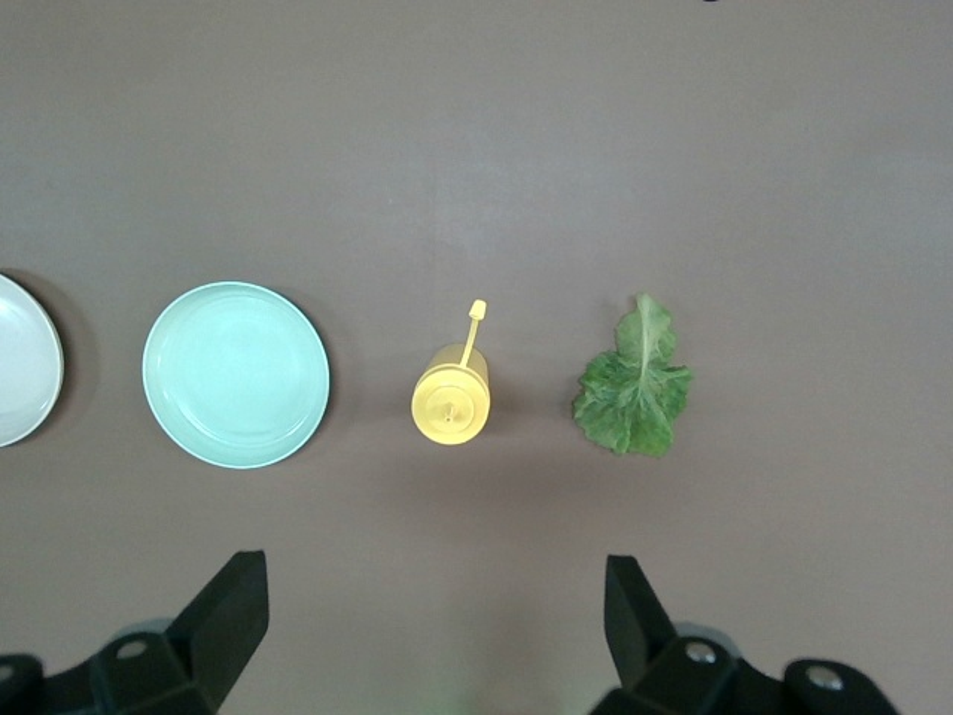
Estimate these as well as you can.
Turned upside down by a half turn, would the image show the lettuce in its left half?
yes

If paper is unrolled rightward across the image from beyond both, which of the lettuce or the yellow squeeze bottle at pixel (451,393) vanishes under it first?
the yellow squeeze bottle

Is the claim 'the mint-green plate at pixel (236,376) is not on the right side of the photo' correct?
yes

